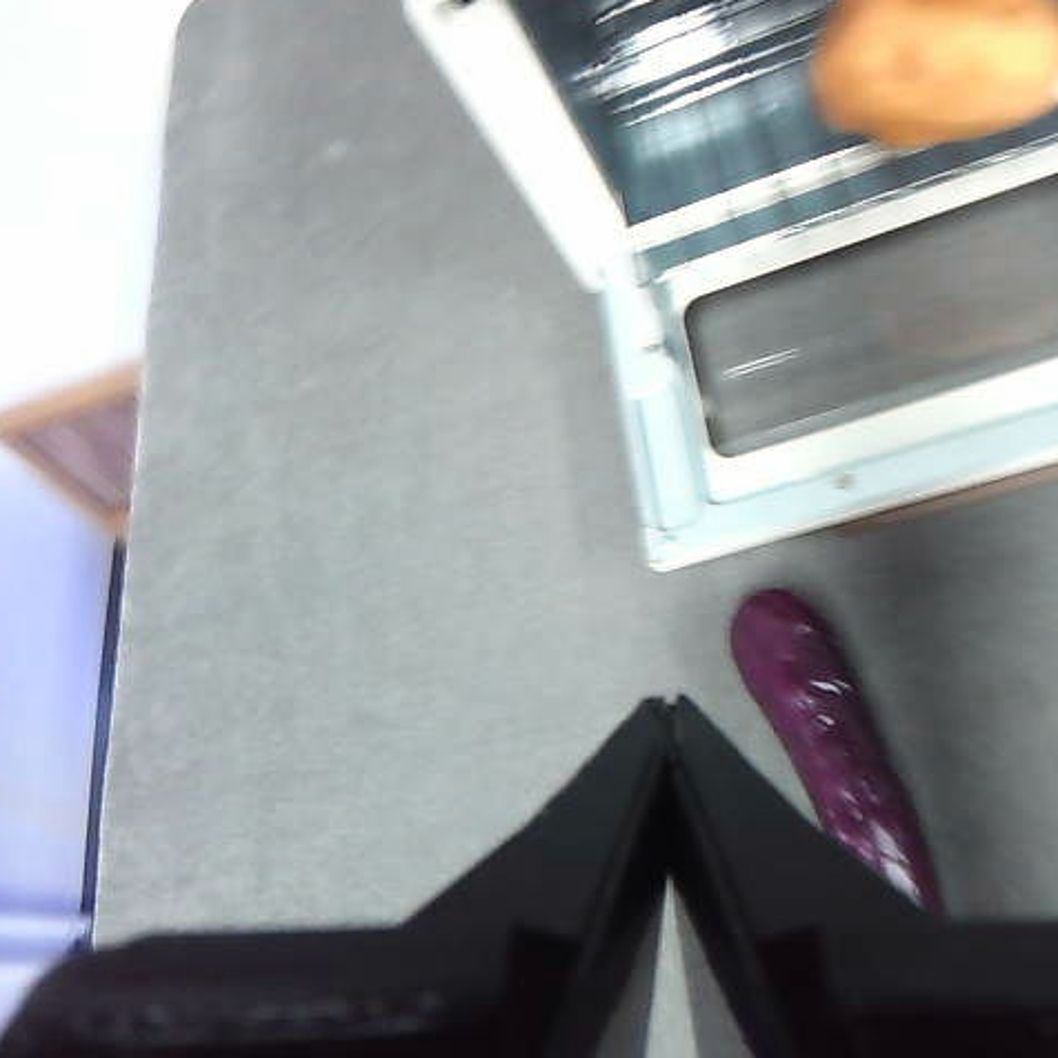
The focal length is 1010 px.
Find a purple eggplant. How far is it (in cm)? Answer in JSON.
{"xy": [832, 750], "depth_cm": 37.3}
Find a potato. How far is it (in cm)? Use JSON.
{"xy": [943, 58], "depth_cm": 34.3}
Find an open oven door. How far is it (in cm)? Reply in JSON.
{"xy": [983, 325], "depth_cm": 46.2}
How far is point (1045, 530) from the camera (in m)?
0.419
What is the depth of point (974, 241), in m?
0.479
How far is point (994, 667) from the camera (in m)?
0.406
